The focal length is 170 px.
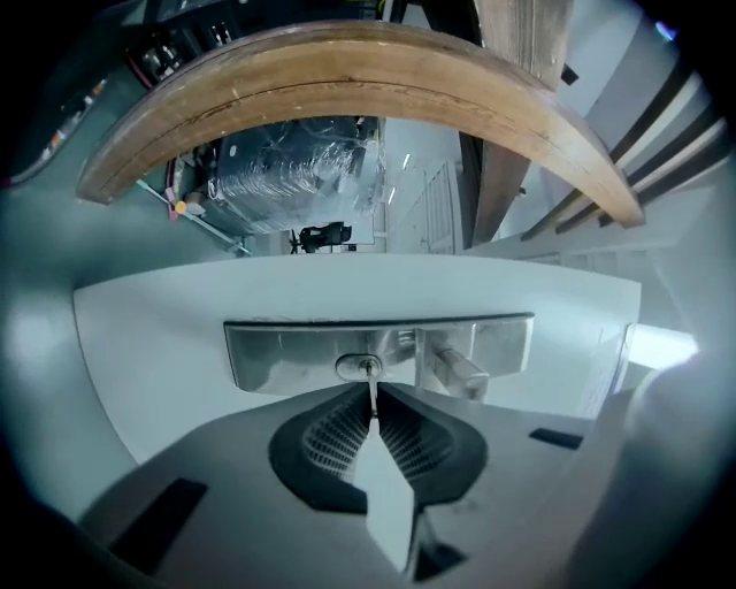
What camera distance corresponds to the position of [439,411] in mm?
63

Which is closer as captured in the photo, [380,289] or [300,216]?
[380,289]

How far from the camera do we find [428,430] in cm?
6.1

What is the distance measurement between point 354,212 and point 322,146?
1.381 feet

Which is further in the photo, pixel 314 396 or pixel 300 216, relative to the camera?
pixel 300 216

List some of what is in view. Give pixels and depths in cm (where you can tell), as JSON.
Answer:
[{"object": "steel lock plate", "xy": [286, 353], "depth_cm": 14.3}, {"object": "oval keyhole", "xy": [359, 368], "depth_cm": 14.6}, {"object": "lever handle", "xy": [457, 368], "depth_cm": 12.9}, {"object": "thin metal key", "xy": [373, 399]}]

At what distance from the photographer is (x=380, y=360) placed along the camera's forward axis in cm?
14.7

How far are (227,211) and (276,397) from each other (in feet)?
3.449

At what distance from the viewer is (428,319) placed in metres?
0.152

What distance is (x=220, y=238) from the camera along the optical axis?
3.049 feet

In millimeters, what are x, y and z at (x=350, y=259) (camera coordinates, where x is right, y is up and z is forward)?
(-17, 30, 144)

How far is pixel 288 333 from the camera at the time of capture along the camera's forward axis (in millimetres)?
142

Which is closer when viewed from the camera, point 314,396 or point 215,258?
point 314,396

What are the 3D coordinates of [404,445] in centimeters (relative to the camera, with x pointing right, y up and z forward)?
(1.9, -8.3, 7.7)

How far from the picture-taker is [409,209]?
356.3cm

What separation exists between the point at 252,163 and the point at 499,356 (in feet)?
3.278

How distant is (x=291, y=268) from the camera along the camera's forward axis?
0.141 metres

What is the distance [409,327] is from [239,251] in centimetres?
152.9
